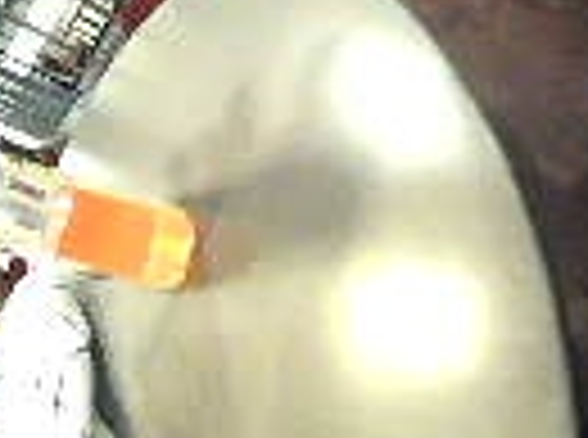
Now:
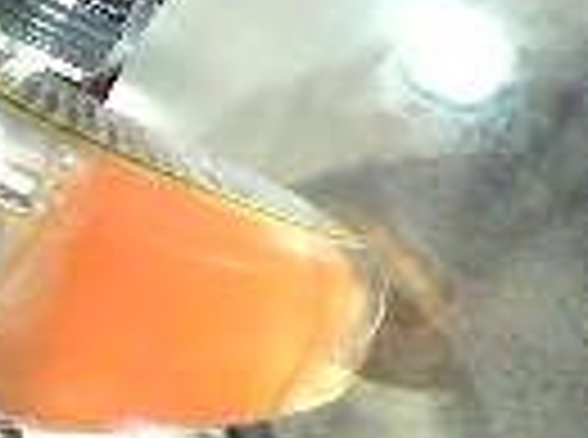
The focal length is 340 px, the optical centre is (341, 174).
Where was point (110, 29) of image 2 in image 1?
[63, 96]
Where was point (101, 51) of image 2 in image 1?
[56, 118]
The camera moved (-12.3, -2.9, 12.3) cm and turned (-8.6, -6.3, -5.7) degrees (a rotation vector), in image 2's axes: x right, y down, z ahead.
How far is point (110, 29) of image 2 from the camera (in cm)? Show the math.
Same point in image 1: (63, 96)
Lens distortion: too large to triangulate
Depth ~ 368.3 cm
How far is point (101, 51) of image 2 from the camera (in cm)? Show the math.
Same point in image 1: (56, 118)
Lens distortion: too large to triangulate
Depth ~ 382.4 cm
